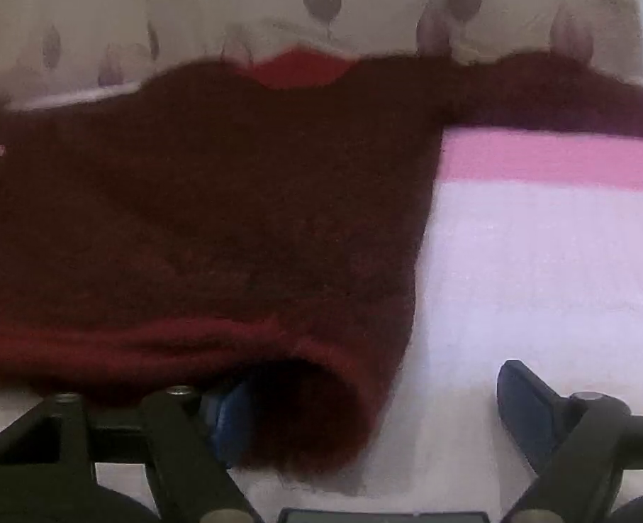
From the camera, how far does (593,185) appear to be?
0.898ft

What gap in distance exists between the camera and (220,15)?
2.265ft

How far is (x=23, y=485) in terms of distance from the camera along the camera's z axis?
60 mm

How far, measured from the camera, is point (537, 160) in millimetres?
316

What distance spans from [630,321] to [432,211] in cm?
11.7

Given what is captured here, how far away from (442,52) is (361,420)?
0.59m

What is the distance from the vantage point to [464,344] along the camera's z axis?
0.17 metres

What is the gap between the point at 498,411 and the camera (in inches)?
5.84

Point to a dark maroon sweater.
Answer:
[178, 223]

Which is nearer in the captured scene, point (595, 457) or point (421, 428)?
point (595, 457)

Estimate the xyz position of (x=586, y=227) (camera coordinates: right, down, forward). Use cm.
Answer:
(12.8, -1.6, 23.3)

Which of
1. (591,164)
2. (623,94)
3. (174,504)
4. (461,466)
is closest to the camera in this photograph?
(174,504)

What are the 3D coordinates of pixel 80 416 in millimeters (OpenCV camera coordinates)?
(-42, 27, 83)

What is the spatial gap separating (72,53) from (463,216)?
806mm

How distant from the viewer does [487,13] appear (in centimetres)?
55.7

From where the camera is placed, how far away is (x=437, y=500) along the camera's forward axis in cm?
12.9

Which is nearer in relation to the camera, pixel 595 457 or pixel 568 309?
pixel 595 457

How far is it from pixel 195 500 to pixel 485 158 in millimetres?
310
